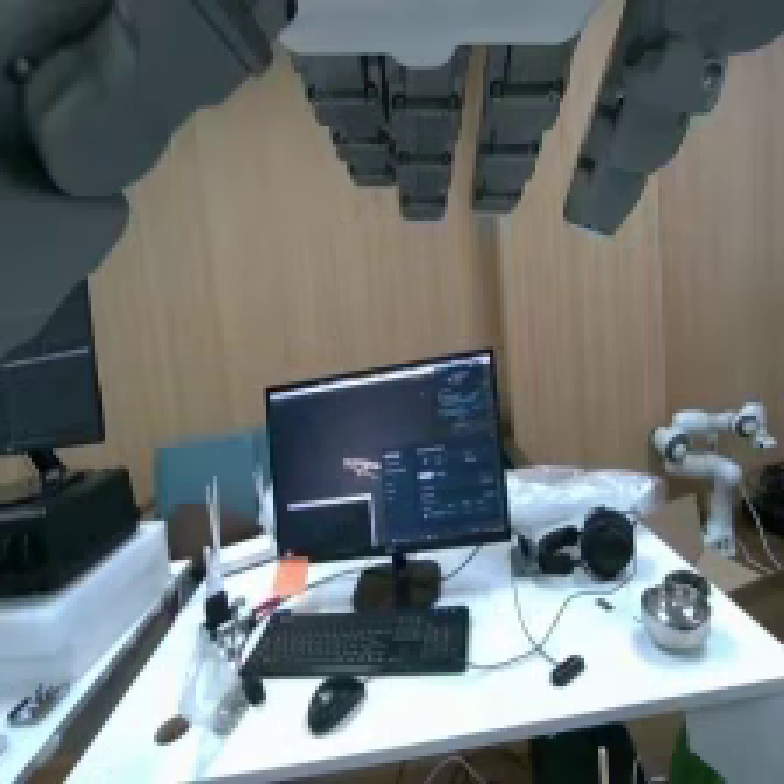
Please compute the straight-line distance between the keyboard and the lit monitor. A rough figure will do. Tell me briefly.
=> About 0.30 m.
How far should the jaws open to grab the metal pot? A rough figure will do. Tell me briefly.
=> About 0.11 m across.
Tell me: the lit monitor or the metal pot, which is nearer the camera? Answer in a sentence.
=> The closer one is the metal pot.
